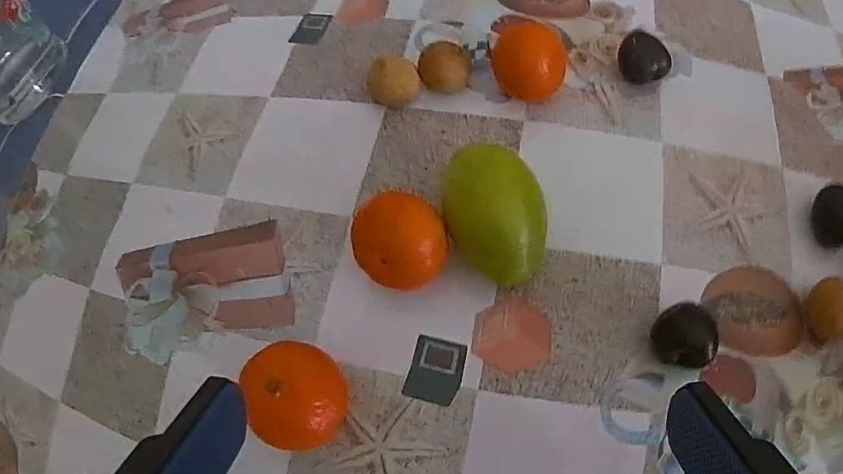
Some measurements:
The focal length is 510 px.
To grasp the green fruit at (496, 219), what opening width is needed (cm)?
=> roughly 3.8 cm
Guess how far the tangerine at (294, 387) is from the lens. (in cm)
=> roughly 15.9 cm
